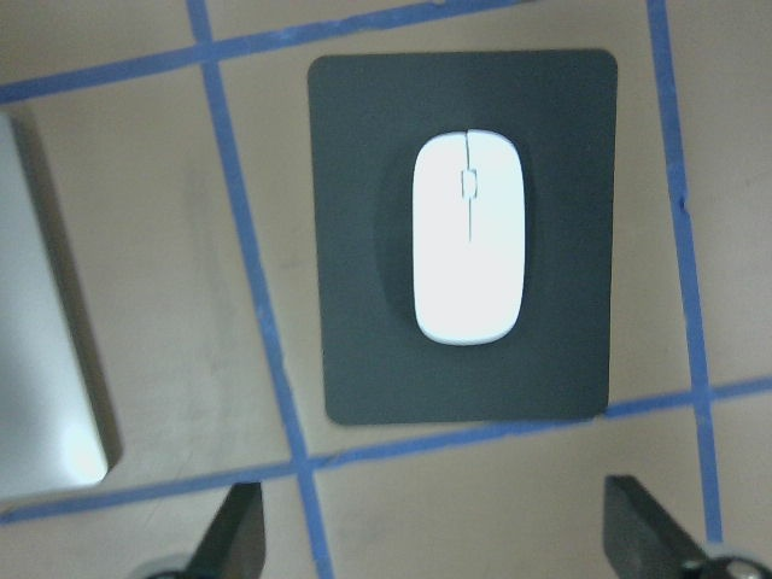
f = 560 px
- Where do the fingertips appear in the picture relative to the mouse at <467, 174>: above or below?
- Below.
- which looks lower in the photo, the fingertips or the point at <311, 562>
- The point at <311, 562>.
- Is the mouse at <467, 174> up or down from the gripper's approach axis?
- Up.
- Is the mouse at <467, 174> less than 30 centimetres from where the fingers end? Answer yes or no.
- Yes.
